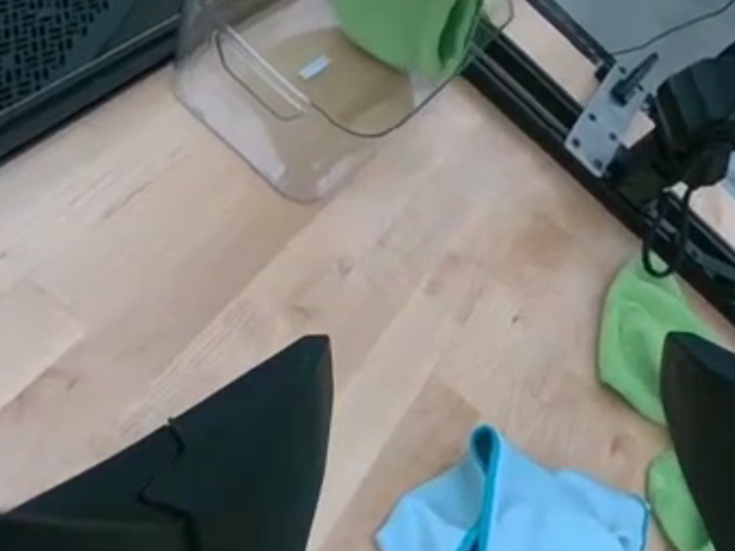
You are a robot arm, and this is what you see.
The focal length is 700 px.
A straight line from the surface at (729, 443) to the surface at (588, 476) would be forty-nine centimetres long.
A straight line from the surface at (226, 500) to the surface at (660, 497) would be fifty-seven centimetres long.
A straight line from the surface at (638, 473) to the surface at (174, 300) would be thirty-nine centimetres long.
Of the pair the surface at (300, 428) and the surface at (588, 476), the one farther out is the surface at (588, 476).
